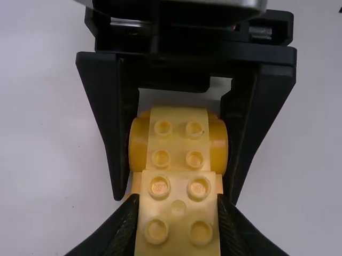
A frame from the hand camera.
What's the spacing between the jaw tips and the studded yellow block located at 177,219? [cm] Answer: Close to 1.2 centimeters.
